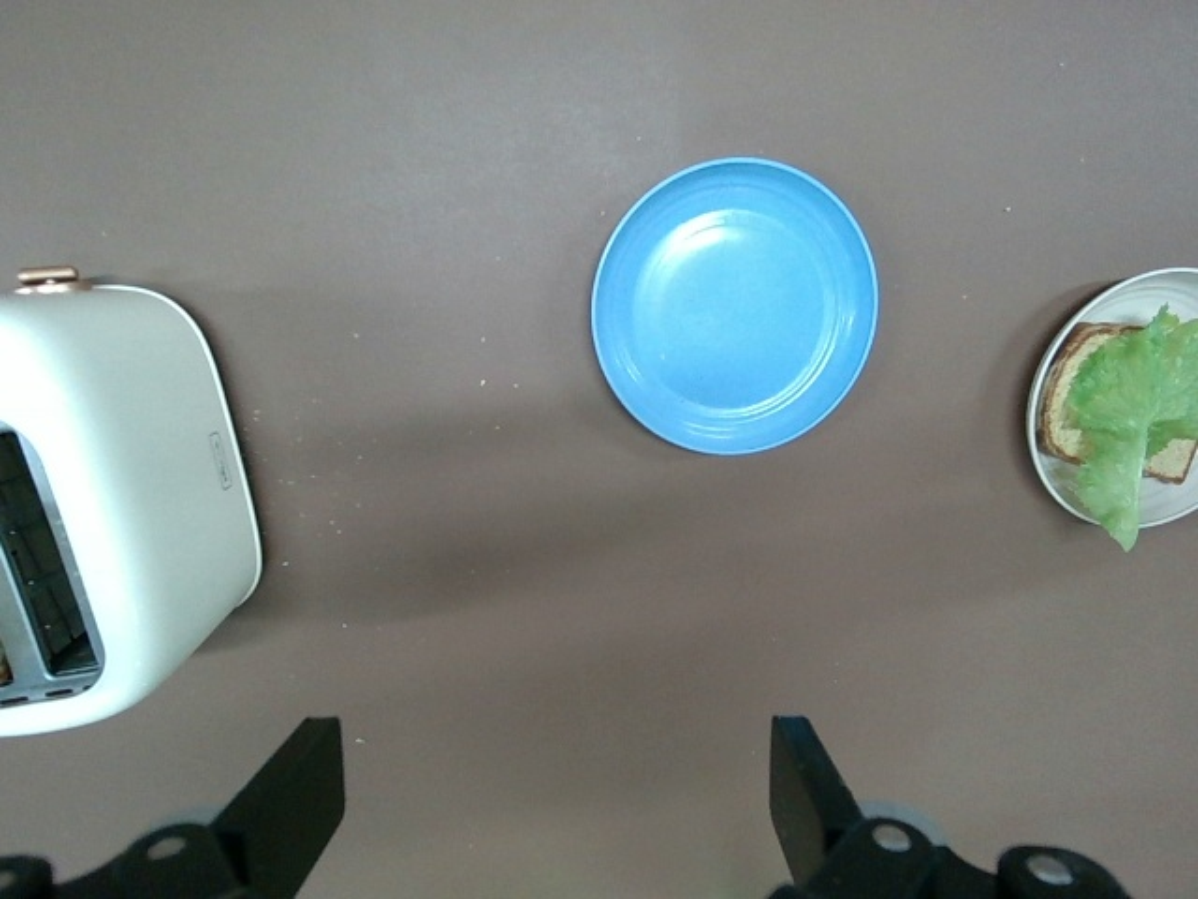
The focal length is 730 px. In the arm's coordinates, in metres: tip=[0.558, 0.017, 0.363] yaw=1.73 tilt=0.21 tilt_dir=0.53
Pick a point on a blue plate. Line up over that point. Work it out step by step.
Blue plate: at (734, 304)
Spot straight below the gripper: (550, 402)
Error right in the image ≈ 0.131 m
Error up in the image ≈ 0.066 m
Image right, in the arm's axes = (cos(yaw), sin(yaw)) = (cos(1.73), sin(1.73)) = (-0.159, 0.987)
Image up, in the arm's axes = (-sin(yaw), cos(yaw)) = (-0.987, -0.159)
Move = error right × image right + error up × image up = 0.131 × (-0.159, 0.987) + 0.066 × (-0.987, -0.159) = (-0.086, 0.119) m
Target = tip + move = (0.558, 0.017) + (-0.086, 0.119) = (0.472, 0.136) m
Distance to move = √((-0.086)² + 0.119²) = 0.147 m
Lined up before moving (within 0.02 m)? 0.147 ≥ 0.02, so no
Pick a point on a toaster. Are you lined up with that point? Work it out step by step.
Toaster: at (131, 547)
Spot straight below the gripper: (550, 402)
Error right in the image ≈ -0.214 m
Error up in the image ≈ -0.033 m
Image right, in the arm's axes = (cos(yaw), sin(yaw)) = (cos(1.73), sin(1.73)) = (-0.159, 0.987)
Image up, in the arm's axes = (-sin(yaw), cos(yaw)) = (-0.987, -0.159)
Move = error right × image right + error up × image up = -0.214 × (-0.159, 0.987) + (-0.033) × (-0.987, -0.159) = (0.067, -0.206) m
Target = tip + move = (0.558, 0.017) + (0.067, -0.206) = (0.625, -0.189) m
Distance to move = √(0.067² + (-0.206)²) = 0.217 m
Lined up (within 0.02 m)? 0.217 ≥ 0.02, so no
